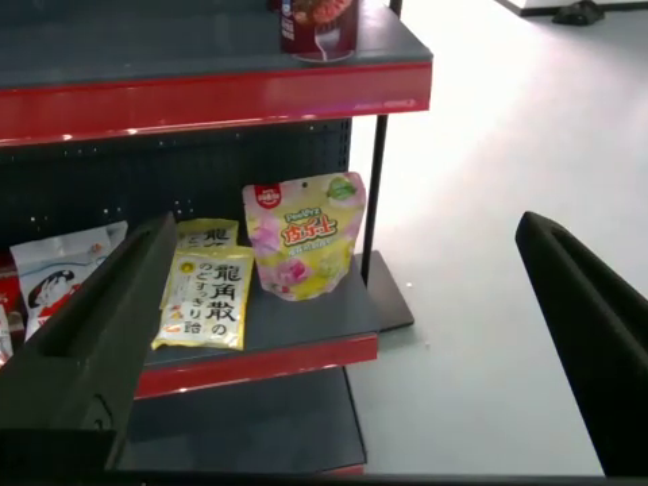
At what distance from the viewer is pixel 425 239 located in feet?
5.213

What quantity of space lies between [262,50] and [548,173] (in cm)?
185.0

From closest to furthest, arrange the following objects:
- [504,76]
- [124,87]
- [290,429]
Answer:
[124,87], [290,429], [504,76]

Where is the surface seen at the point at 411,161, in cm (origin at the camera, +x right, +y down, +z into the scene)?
(37.0, -35.0, 192.0)

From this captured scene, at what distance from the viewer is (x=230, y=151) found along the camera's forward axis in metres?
0.774

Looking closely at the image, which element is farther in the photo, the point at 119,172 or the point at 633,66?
the point at 633,66

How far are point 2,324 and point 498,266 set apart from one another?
1371 millimetres

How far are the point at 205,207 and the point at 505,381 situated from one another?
2.992 feet

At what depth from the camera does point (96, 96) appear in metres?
0.332

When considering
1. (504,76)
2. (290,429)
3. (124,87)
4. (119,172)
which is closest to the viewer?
(124,87)

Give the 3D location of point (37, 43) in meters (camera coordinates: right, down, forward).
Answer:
(-0.253, -0.175, 0.381)

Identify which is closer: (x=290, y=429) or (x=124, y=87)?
(x=124, y=87)

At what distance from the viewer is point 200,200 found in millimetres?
803

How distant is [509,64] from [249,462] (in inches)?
101.50

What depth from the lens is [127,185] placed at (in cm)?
76.1

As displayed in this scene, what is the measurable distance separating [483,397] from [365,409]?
31.5 cm

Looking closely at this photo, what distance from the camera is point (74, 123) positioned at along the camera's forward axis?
33.7 centimetres

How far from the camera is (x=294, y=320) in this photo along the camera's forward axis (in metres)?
0.694

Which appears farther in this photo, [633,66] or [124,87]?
[633,66]

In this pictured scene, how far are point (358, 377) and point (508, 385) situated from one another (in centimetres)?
39.7

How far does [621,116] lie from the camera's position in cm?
227.2

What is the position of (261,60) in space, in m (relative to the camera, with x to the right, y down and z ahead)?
(-0.050, -0.146, 0.352)

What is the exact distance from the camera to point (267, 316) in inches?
27.43
